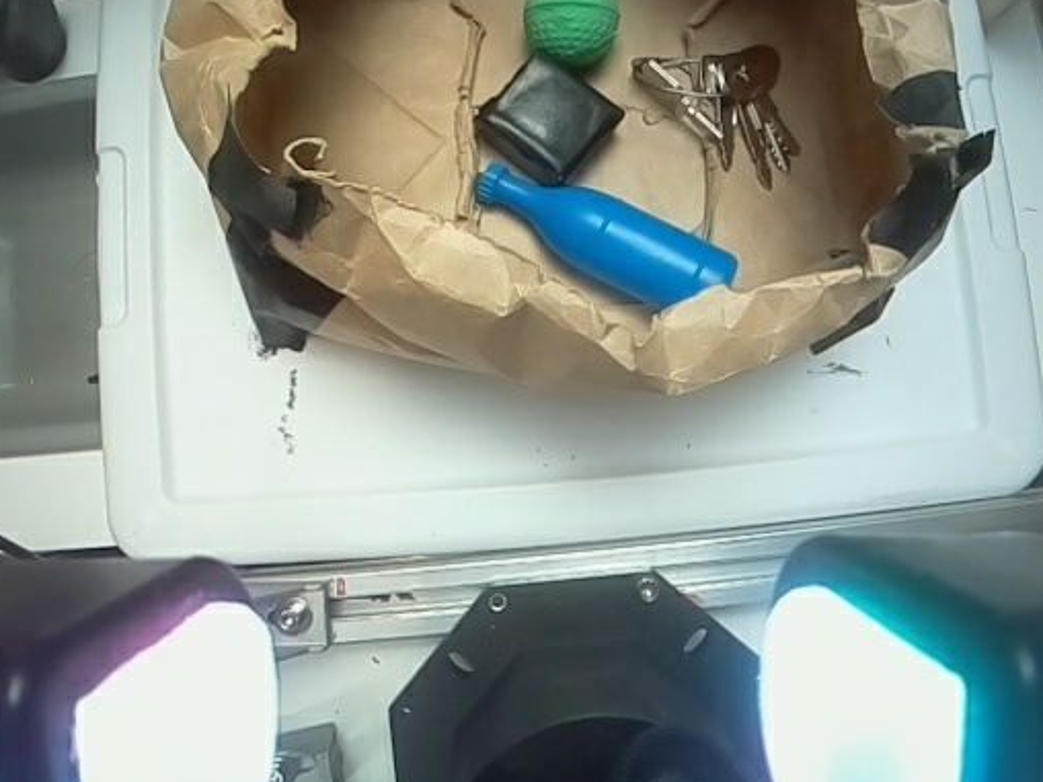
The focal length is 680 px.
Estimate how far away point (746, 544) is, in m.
0.283
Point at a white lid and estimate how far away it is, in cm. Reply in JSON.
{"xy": [549, 454], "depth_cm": 28.8}
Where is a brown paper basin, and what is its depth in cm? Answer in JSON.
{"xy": [549, 300], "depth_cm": 17.7}
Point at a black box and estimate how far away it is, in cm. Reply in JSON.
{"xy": [549, 115], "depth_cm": 27.9}
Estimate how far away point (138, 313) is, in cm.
29.8
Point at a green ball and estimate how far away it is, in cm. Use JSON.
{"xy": [573, 13], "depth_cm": 26.9}
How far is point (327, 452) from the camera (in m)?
0.290
